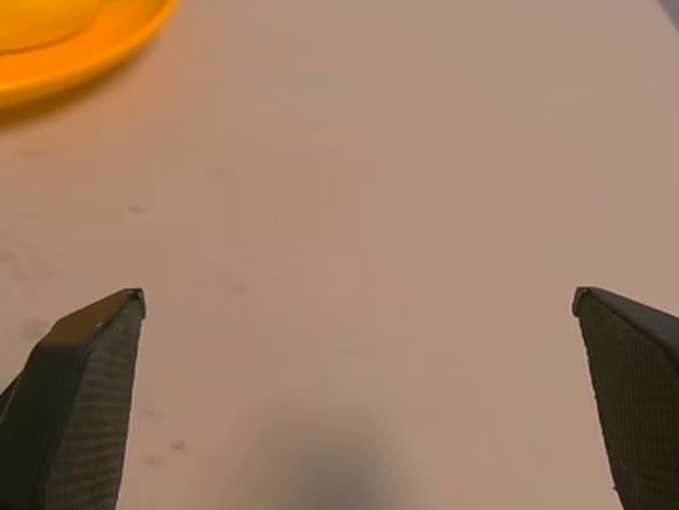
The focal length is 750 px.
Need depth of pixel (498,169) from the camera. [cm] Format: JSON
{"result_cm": 26.1}
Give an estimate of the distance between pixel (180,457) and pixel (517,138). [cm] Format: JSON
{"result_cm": 17.9}
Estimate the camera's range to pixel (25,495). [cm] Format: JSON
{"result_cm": 7.9}
